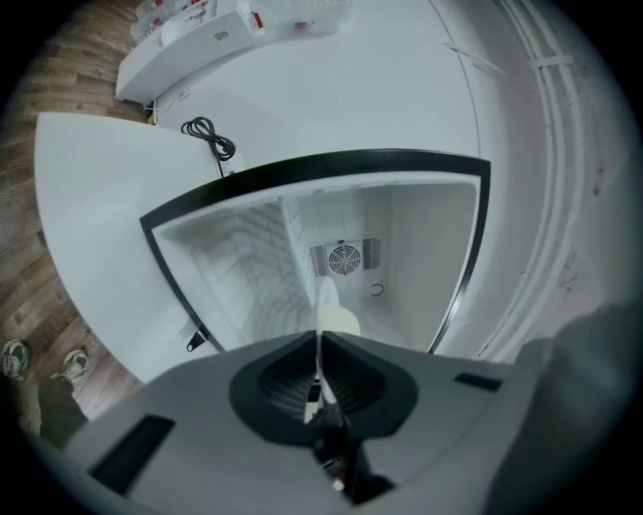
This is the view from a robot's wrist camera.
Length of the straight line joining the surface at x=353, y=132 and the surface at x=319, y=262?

It's about 650 millimeters.

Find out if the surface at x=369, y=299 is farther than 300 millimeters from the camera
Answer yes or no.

Yes

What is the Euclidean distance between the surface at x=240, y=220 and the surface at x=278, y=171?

That's roughly 263 millimeters.

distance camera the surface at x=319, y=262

Its depth is about 388 millimeters.

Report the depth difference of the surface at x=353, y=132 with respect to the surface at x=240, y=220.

Around 253 millimeters deeper.

